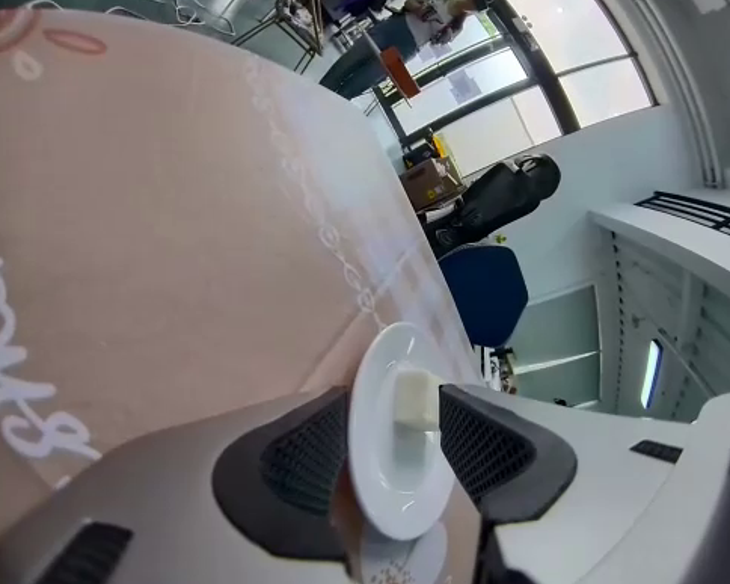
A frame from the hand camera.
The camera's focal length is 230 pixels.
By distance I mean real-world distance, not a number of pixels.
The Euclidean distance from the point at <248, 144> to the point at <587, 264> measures 4.24 m.
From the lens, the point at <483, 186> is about 1.00 m away.
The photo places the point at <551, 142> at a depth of 2.11 m.
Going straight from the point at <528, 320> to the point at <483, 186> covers 3.39 m.
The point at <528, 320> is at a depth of 3.34 m.
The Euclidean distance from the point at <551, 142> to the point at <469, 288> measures 3.21 m.
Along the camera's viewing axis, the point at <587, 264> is 2.52 m out.
